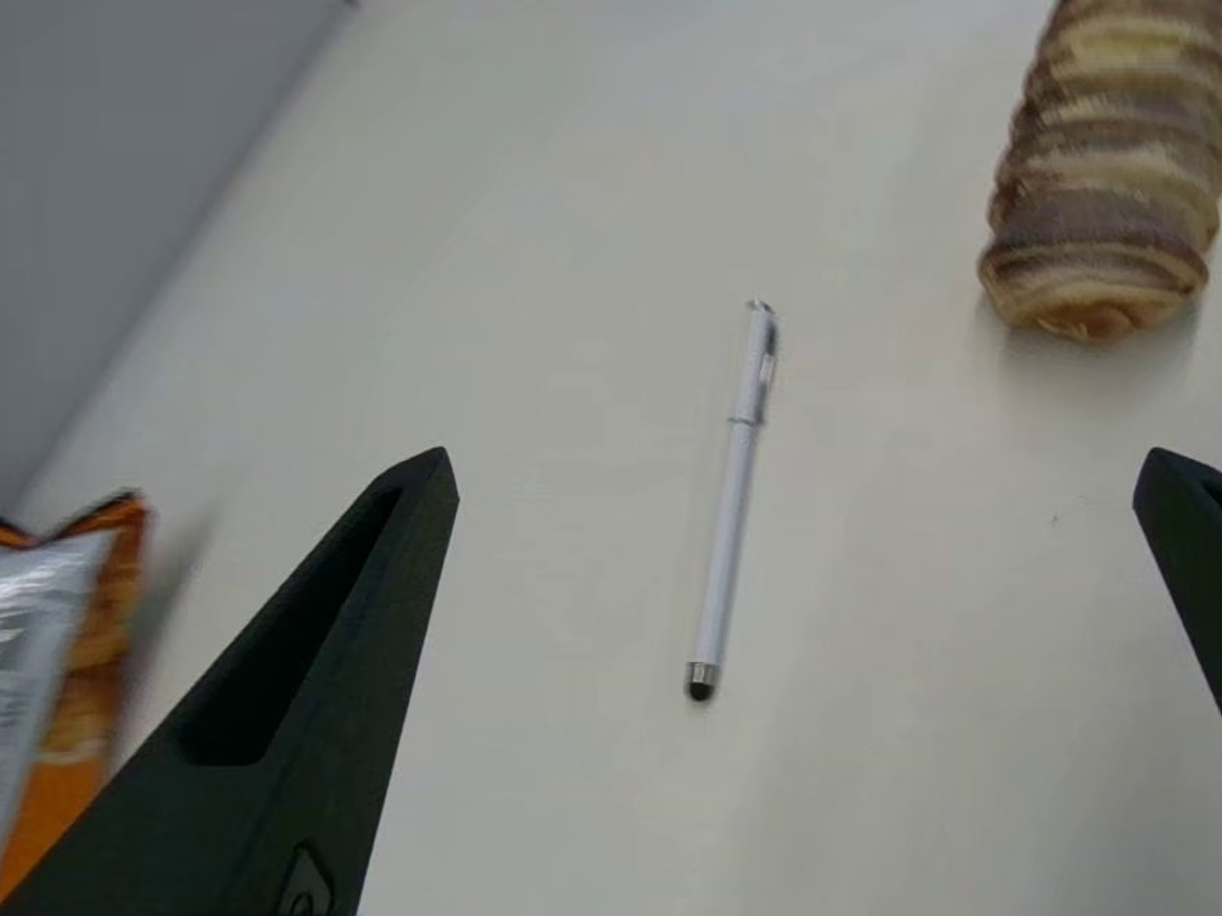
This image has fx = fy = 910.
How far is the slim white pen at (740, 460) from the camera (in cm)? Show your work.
True size ≈ 14.0 cm
Opposite edges: (700, 701), (766, 305)
Size in the image = √((766 - 700)² + (701 - 305)²) = 401 px
Depth = focal length · true size / size in the image = 910 · 14.0 / 401 = 31.8 cm
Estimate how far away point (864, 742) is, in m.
0.27
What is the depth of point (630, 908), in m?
0.26
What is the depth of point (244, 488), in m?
0.34
